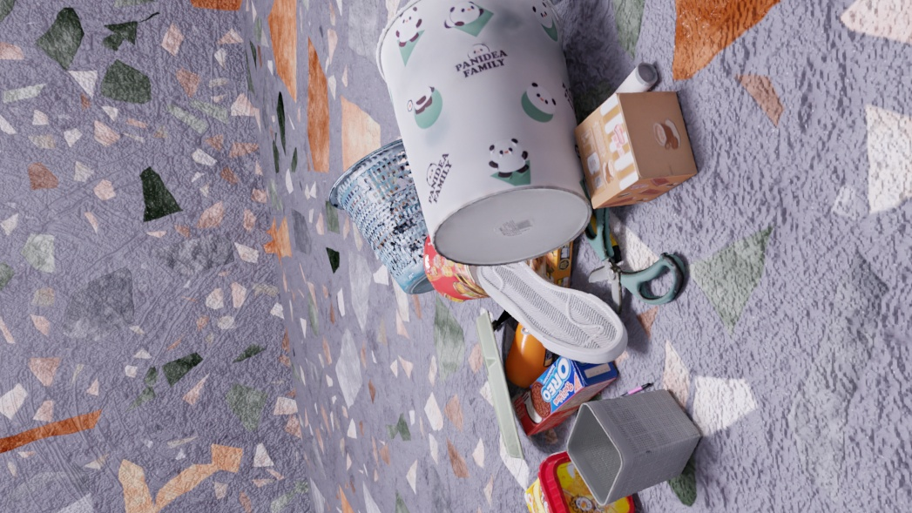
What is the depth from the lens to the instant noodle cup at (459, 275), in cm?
115.7
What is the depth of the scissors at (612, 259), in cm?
91.6
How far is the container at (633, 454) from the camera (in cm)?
89.8
